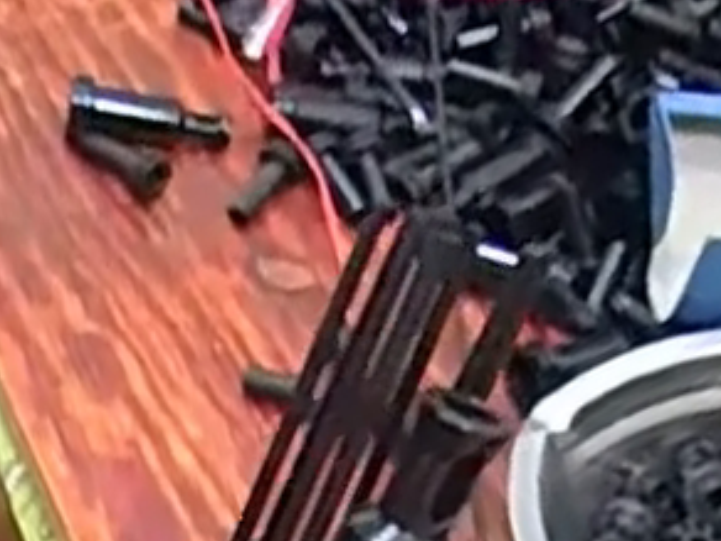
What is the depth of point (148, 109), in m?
0.650
